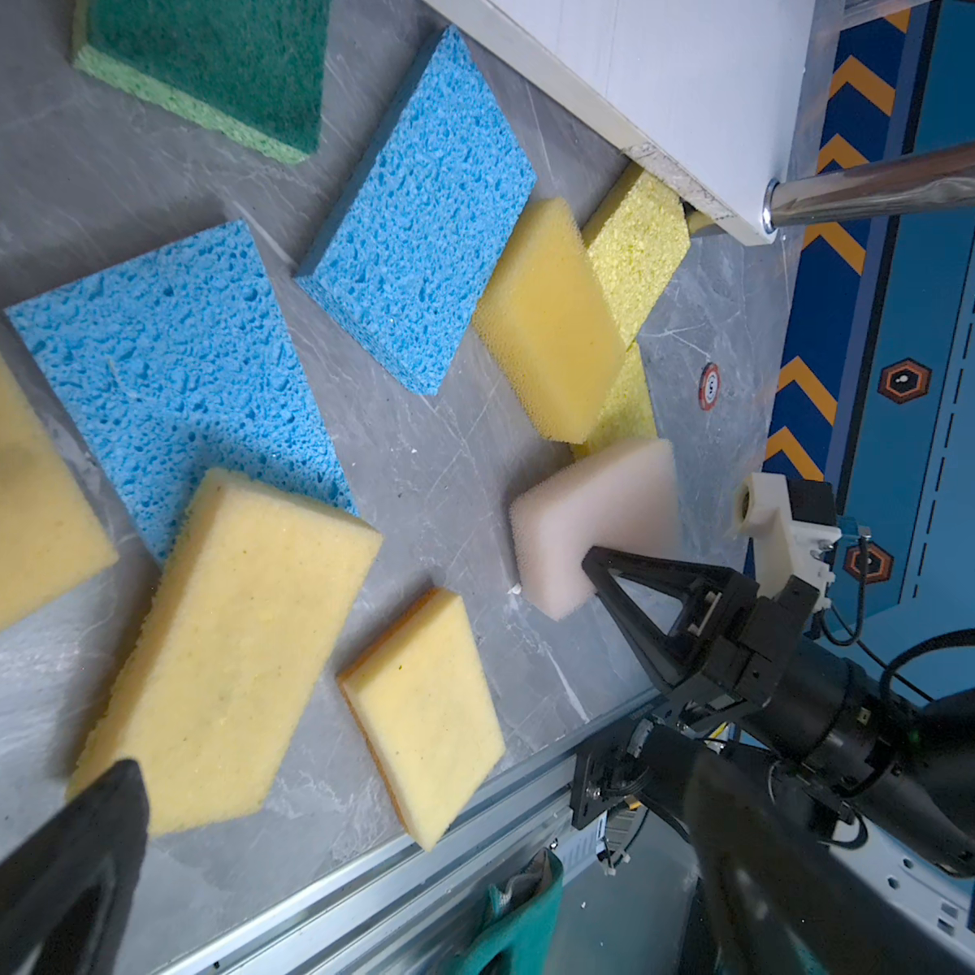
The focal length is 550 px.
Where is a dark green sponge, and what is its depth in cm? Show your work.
Location: (223, 62)
Endpoints: (106, 81), (322, 81)
Span in the image = 322 - 106 = 216 px
Physical span ≈ 6.6 cm
Distance from the camera = focal length * physical span / span in the image = 550 * 6.6 / 216 = 16.8 cm
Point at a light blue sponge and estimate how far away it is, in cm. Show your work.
Location: (413, 235)
Endpoints: (361, 344), (493, 97)
Span in the image = sqrt((493 - 361)^2 + (344 - 97)^2) = 280 px
Physical span ≈ 12.2 cm
Distance from the camera = focal length * physical span / span in the image = 550 * 12.2 / 280 = 24.0 cm
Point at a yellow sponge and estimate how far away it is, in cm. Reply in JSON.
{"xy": [272, 556], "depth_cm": 18.1}
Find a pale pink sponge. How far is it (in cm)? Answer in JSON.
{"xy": [608, 502], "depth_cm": 33.5}
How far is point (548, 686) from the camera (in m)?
0.395
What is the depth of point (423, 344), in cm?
23.9
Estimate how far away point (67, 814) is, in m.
0.077
